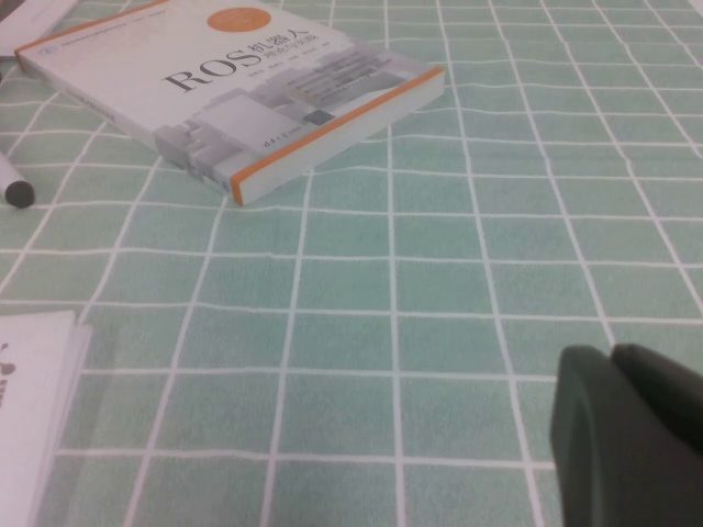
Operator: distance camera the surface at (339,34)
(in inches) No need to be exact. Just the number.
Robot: 20
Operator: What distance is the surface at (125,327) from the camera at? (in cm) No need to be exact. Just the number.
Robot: 30
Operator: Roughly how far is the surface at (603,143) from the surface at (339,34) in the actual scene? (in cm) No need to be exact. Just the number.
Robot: 21
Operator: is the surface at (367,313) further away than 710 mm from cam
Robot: no
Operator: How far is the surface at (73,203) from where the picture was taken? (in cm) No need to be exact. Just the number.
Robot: 37
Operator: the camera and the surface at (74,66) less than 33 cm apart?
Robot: no
